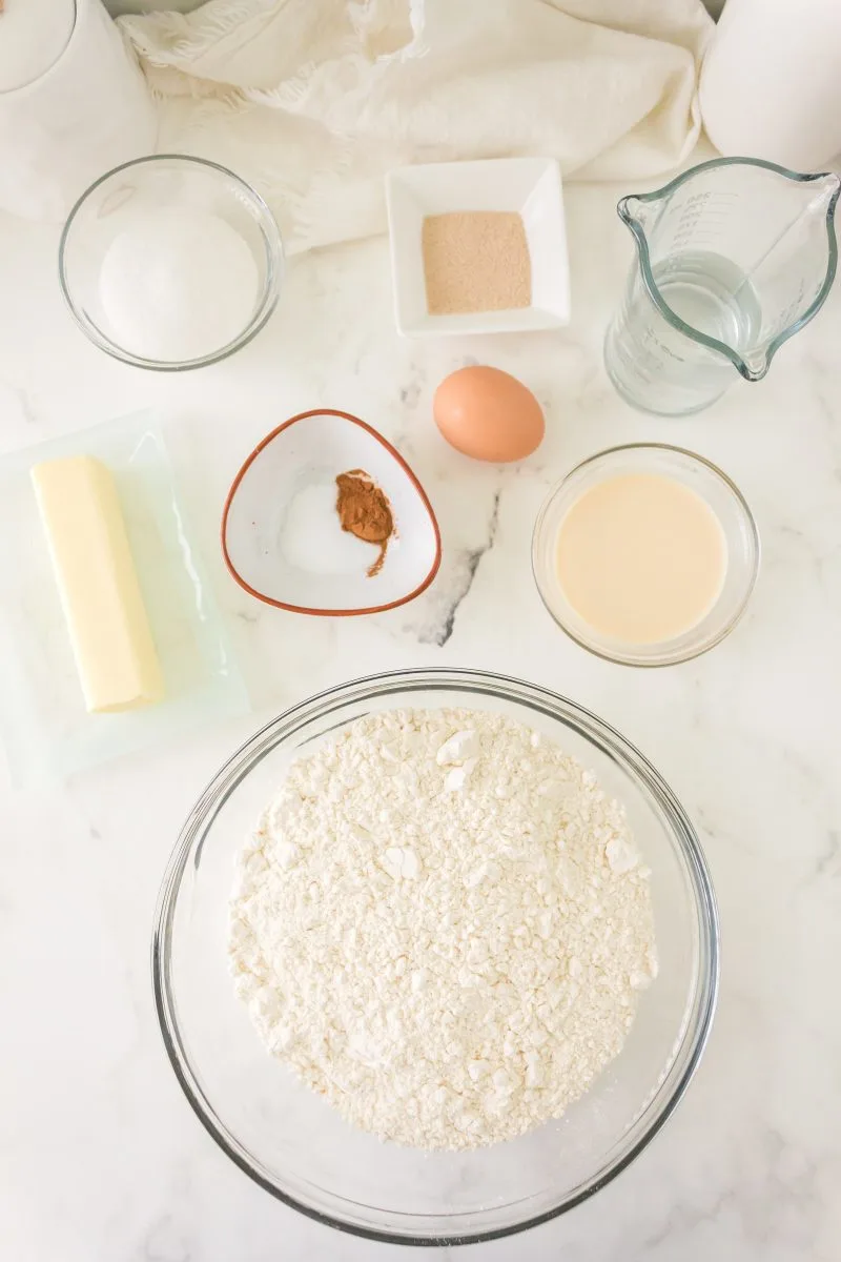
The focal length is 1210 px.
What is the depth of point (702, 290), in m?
0.603
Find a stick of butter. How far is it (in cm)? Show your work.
Location: (97, 585)
Edges: (64, 459), (130, 708)
Apparent size = sqrt((130 - 64)^2 + (708 - 459)^2) = 258 px
Actual size: about 12.3 cm
Distance from the camera = focal length * actual size / apparent size = 1210 * 12.3 / 258 = 57.7 cm
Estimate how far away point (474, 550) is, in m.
0.603
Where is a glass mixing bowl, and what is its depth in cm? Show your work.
Location: (304, 1119)
Edges: (163, 1034), (718, 958)
Apparent size = sqrt((718 - 163)^2 + (1034 - 958)^2) = 560 px
Actual size: about 26.3 cm
Distance from the camera = focal length * actual size / apparent size = 1210 * 26.3 / 560 = 56.8 cm
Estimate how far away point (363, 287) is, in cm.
62.1
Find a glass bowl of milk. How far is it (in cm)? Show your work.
Location: (645, 554)
Edges: (535, 526), (754, 582)
Apparent size = sqrt((754 - 535)^2 + (582 - 526)^2) = 226 px
Actual size: about 11.0 cm
Distance from the camera = focal length * actual size / apparent size = 1210 * 11.0 / 226 = 58.9 cm
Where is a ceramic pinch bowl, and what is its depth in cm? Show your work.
Location: (310, 530)
Edges: (242, 467), (426, 586)
Apparent size = sqrt((426 - 242)^2 + (586 - 467)^2) = 219 px
Actual size: about 10.8 cm
Distance from the camera = focal length * actual size / apparent size = 1210 * 10.8 / 219 = 59.7 cm
